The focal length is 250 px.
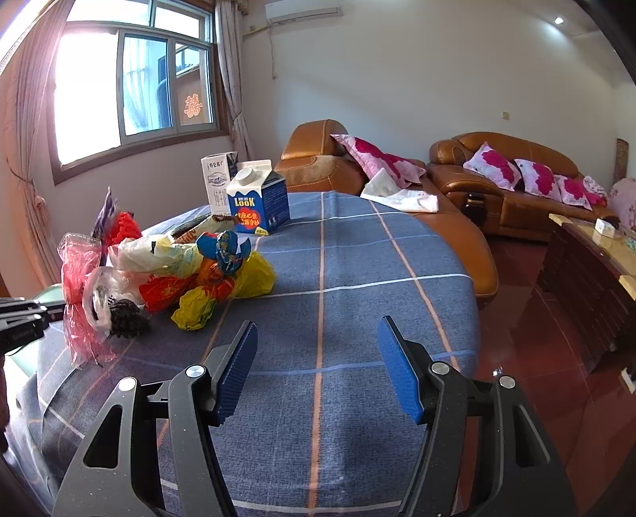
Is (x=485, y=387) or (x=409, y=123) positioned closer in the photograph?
(x=485, y=387)

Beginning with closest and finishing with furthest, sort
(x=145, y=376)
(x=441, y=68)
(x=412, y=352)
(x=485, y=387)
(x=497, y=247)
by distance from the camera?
(x=485, y=387)
(x=412, y=352)
(x=145, y=376)
(x=497, y=247)
(x=441, y=68)

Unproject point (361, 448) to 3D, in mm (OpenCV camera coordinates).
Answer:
(24, 93, 95)

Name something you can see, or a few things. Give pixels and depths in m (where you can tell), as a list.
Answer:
- wooden side table (592, 255)
- white carton (217, 183): 0.375 m
- blue milk carton (262, 203): 0.346 m
- blue checked tablecloth (358, 278): 0.236 m

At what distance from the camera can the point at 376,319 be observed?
183mm

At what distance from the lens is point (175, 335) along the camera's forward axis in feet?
0.61

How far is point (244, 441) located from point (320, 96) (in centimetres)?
271.2

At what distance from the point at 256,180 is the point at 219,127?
2.32m

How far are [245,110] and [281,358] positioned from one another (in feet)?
9.32

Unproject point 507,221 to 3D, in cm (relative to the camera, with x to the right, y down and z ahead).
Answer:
(143.6, -29.2, 138.9)

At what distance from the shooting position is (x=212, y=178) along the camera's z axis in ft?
1.22

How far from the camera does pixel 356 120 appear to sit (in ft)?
7.19

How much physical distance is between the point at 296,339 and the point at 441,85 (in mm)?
2742

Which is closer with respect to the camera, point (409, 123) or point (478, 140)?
point (478, 140)

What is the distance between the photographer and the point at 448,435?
43 millimetres

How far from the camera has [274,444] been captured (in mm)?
100

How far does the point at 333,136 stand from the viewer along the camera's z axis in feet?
4.41

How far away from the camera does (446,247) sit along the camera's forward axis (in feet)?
0.87
